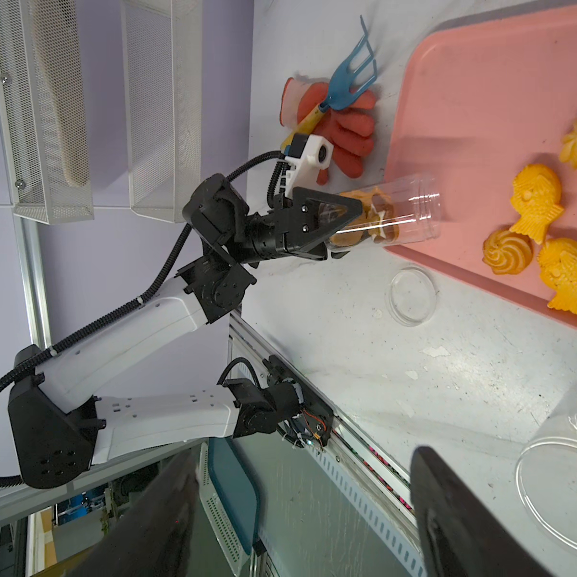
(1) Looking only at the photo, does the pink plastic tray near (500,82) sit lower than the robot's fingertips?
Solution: No.
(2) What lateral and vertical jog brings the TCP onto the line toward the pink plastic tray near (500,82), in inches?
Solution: Right by 7.1 inches, then up by 4.2 inches.
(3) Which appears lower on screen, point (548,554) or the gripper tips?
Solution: Point (548,554).
